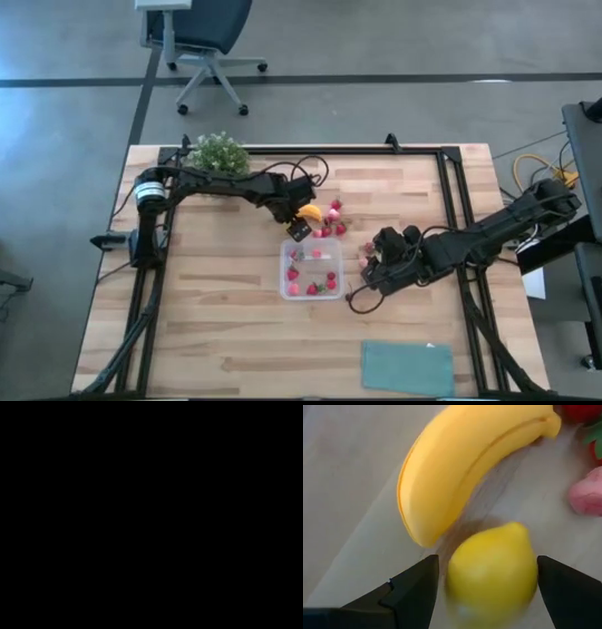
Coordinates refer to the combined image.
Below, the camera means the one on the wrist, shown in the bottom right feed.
Wider than 20 millimeters? I mean the lemon at <493, 575>. (yes/no)
yes
What's the distance to the banana at <462, 461> from the camera position? (Unit: mm)
92 millimeters
